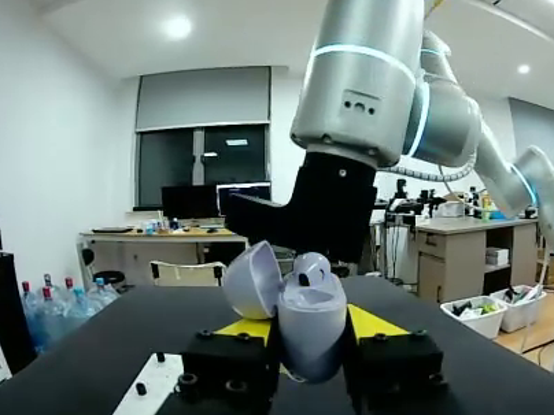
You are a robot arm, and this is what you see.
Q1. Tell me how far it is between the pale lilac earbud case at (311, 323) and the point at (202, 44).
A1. 2.87 m.

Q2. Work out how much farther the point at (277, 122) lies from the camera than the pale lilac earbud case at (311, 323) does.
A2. 2.91 m.

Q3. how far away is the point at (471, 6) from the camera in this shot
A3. 1.42 m.

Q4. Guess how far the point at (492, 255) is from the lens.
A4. 1.68 m.

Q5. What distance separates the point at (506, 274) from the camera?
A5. 1.65 m.

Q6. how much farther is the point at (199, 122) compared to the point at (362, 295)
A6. 2.40 m.

